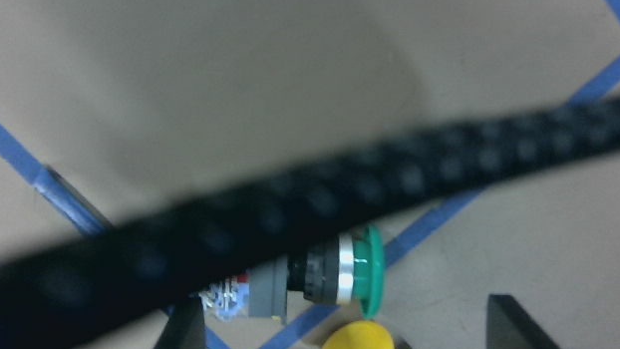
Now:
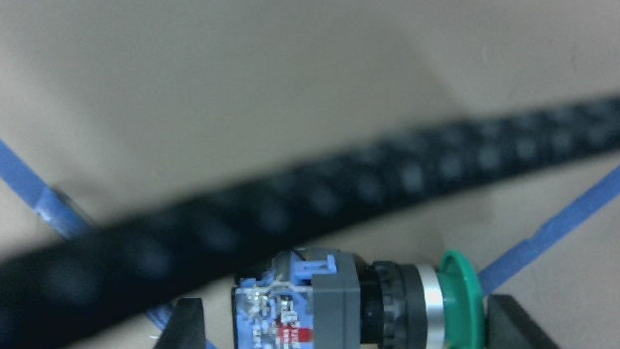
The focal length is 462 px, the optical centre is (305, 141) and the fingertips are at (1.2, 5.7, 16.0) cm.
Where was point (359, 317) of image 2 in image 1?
[286, 267]
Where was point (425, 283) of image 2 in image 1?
[341, 246]
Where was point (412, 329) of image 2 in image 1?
[327, 280]
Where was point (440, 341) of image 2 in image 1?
[348, 291]
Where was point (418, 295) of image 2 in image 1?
[334, 254]
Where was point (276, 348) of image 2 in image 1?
[219, 285]
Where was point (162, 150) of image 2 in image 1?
[136, 136]
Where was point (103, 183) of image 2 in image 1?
[89, 163]
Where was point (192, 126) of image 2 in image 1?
[159, 117]
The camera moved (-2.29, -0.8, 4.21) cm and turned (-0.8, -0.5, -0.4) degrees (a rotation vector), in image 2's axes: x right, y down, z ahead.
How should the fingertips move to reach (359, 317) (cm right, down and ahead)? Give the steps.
Match in image 1: (286, 267)
Lens distortion: small
With the camera's turn undone = (286, 267) rotated by (0.8, 0.5, 0.4) degrees = (289, 260)
Disparity in x = 289 - 359 = -70 px
Pixels from centre = 289 - 305 = -16 px
Depth = (focal length * move right - pixels from centre * move ahead) / disparity = (462 * (-2.29) - (-16) * 4.21) / (-70) = (-1057.98 - (-67.36)) / (-70) = -990.62 / (-70) = 14.2 cm
Right of the camera = (x - centre x) * depth / focal length = (359 - 305) * 14.2 / 462 = 1.7 cm
Down from the camera = (y - centre y) * depth / focal length = (317 - 141) * 14.2 / 462 = 5.4 cm
Offset = (right, down, depth) - fingertips = (1.7, 5.4, 14.2) - (1.2, 5.7, 16.0) = (0.5, -0.3, -1.8) cm
Between the fingers? yes
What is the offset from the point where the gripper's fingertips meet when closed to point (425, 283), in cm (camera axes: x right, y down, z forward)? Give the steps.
Match in image 1: (341, 246)
Lens distortion: small
With the camera's turn undone = (341, 246) rotated by (0.8, 0.5, 0.4) degrees = (344, 240)
Disparity in x = 344 - 425 = -81 px
Pixels from centre = 344 - 305 = 39 px
Depth = (focal length * move right - pixels from centre * move ahead) / disparity = (462 * (-2.29) - 39 * 4.21) / (-81) = (-1057.98 - 164.19) / (-81) = -1222.17 / (-81) = 15.1 cm
Right of the camera = (x - centre x) * depth / focal length = (425 - 305) * 15.1 / 462 = 3.9 cm
Down from the camera = (y - centre y) * depth / focal length = (283 - 141) * 15.1 / 462 = 4.6 cm
Offset = (right, down, depth) - fingertips = (3.9, 4.6, 15.1) - (1.2, 5.7, 16.0) = (2.7, -1.1, -0.9) cm
Between the fingers? maybe
